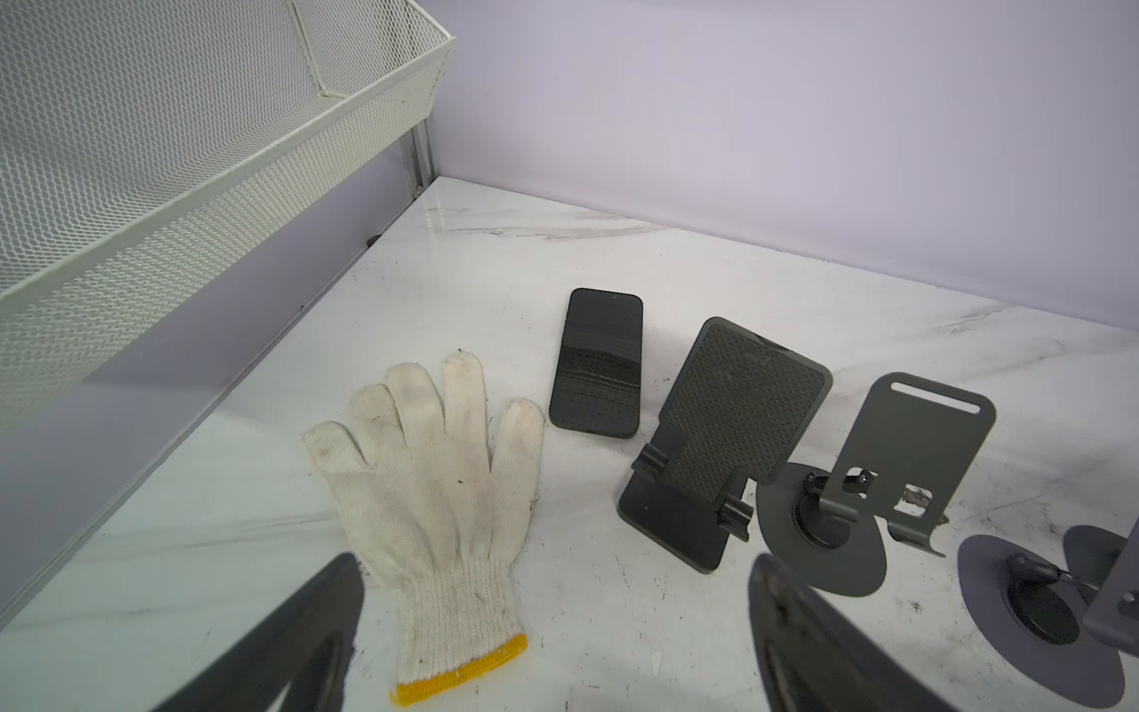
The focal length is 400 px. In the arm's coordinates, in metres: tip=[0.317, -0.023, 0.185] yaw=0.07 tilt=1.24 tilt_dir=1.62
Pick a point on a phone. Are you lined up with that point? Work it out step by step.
Phone: pixel (595, 401)
Where the gripper would land, going straight down: (539, 682)
Gap right in the picture: about 0.038 m
Gap up in the picture: about 0.171 m
Picture right, in the arm's axes = (cos(yaw), sin(yaw)) = (cos(0.07), sin(0.07)) = (0.998, 0.070)
Picture up, in the arm's axes = (-sin(yaw), cos(yaw)) = (-0.070, 0.998)
Move = gap right * picture right + gap up * picture up = 0.038 * (0.998, 0.070) + 0.171 * (-0.070, 0.998) = (0.026, 0.173) m
New position = tip + move = (0.317, -0.023) + (0.026, 0.173) = (0.343, 0.150) m
Distance to move = sqrt(0.026^2 + 0.173^2) = 0.175 m
Lined up (within 0.02 m)? 0.175 >= 0.02, so no
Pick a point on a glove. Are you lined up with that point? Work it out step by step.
Glove: pixel (433, 510)
Where the gripper would land, going straight down: (539, 682)
Gap right in the picture: about -0.073 m
Gap up in the picture: about 0.082 m
Picture right, in the arm's axes = (cos(yaw), sin(yaw)) = (cos(0.07), sin(0.07)) = (0.998, 0.070)
Picture up, in the arm's axes = (-sin(yaw), cos(yaw)) = (-0.070, 0.998)
Move = gap right * picture right + gap up * picture up = -0.073 * (0.998, 0.070) + 0.082 * (-0.070, 0.998) = (-0.079, 0.077) m
New position = tip + move = (0.317, -0.023) + (-0.079, 0.077) = (0.238, 0.054) m
Distance to move = sqrt((-0.079)^2 + 0.077^2) = 0.110 m
Lined up (within 0.02 m)? 0.110 >= 0.02, so no
